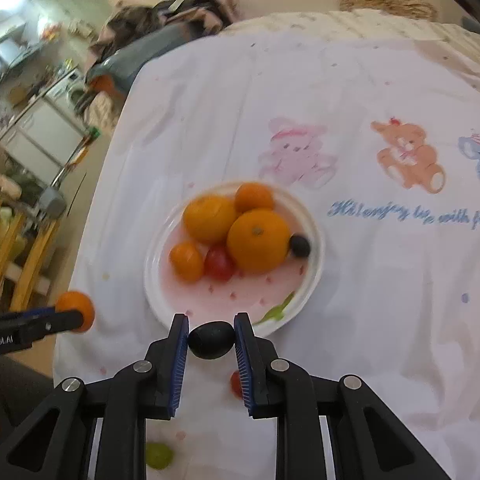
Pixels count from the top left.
If the robot picked up the red tomato at x=219, y=266, it would carry it to the cloth at x=399, y=242 by moving it to the right in the frame.
For the green fruit at x=158, y=455 to get to the cloth at x=399, y=242, it must be dragged across the image to the right.
Looking at the image, the green fruit at x=158, y=455 is positioned relative to the cloth at x=399, y=242 in this vertical direction: down.
Sliding the green fruit at x=158, y=455 over to the red tomato at x=219, y=266 would move it in the image in this vertical direction: up.
